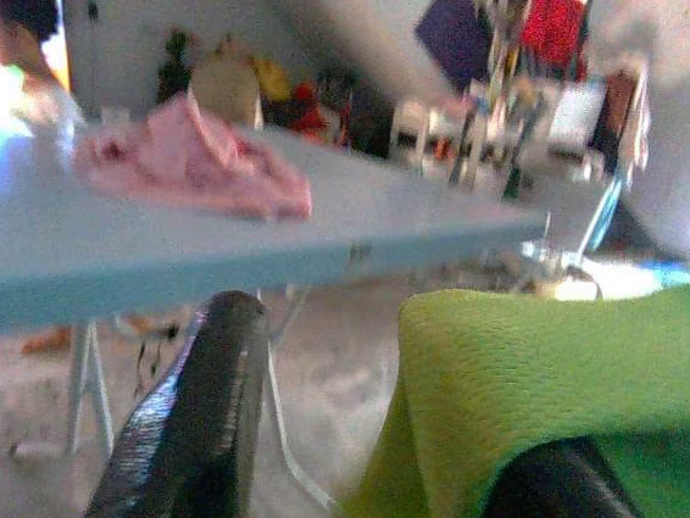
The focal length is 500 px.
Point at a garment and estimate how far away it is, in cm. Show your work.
Pixel: (183, 157)
Endpoints: (89, 136), (291, 165)
Size in the image = sqrt((291 - 89)^2 + (165 - 136)^2) = 204 px
Actual size: about 22.8 cm
Distance from the camera = focal length * actual size / size in the image = 500 * 22.8 / 204 = 55.9 cm
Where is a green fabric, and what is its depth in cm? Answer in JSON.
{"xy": [505, 374], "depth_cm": 6.9}
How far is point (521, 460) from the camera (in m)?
0.060
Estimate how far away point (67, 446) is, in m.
0.923
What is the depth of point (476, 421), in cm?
6.6
